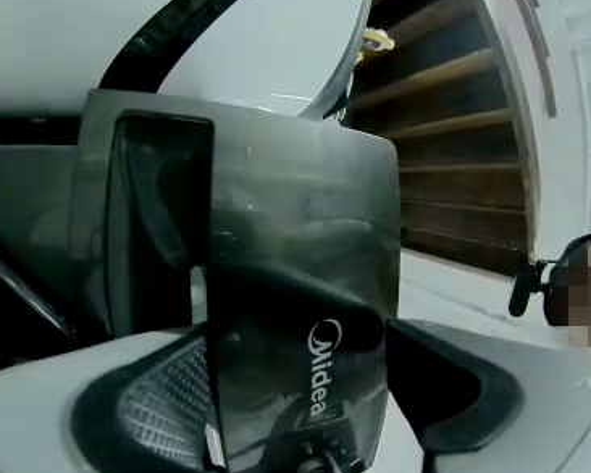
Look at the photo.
**Question:** Depth-wise, which is further back, the spot at 280,57 or the glossy panel at 281,267?
[A] the spot at 280,57
[B] the glossy panel at 281,267
**Answer:** A

**Question:** does the spot at 212,20 exceed 20 in in distance from the camera
[A] No
[B] Yes
**Answer:** A

**Question:** From the glossy panel at 281,267, how far is the spot at 465,278?
[A] 70.7 in
[B] 39.6 in
**Answer:** A

**Question:** Figure out whether the spot at 477,228 or the spot at 343,365 is nearer the camera.
[A] the spot at 477,228
[B] the spot at 343,365
**Answer:** B

**Question:** Which is closer to where the photo was taken from, the spot at 393,33 or the spot at 465,278?
[A] the spot at 393,33
[B] the spot at 465,278
**Answer:** A

